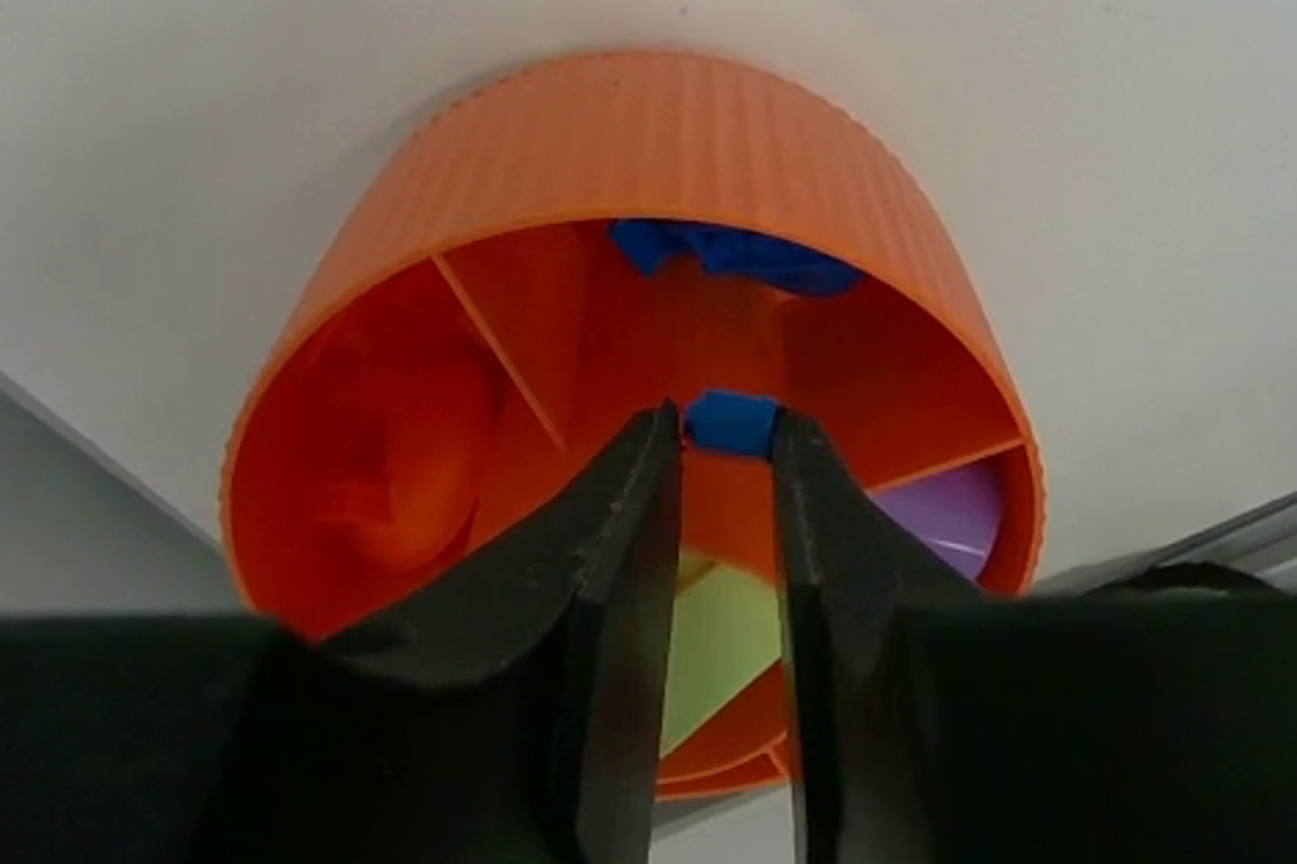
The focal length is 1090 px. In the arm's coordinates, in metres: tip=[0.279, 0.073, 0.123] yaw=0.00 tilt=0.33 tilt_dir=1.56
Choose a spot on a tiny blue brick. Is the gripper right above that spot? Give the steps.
Tiny blue brick: pixel (727, 423)
Spot straight below the gripper: (723, 436)
Error right in the picture: about 0.001 m
Error up in the picture: about 0.005 m
Picture right, in the arm's axes = (cos(yaw), sin(yaw)) = (cos(0.00), sin(0.00)) = (1.000, 0.000)
Picture up, in the arm's axes = (-sin(yaw), cos(yaw)) = (0.000, 1.000)
Move = error right * picture right + error up * picture up = 0.001 * (1.000, 0.000) + 0.005 * (0.000, 1.000) = (0.001, 0.005) m
Target = tip + move = (0.279, 0.073) + (0.001, 0.005) = (0.280, 0.078) m
Length of the move = sqrt(0.001^2 + 0.005^2) = 0.005 m
Lined up (within 0.02 m)? 0.005 < 0.02, so yes
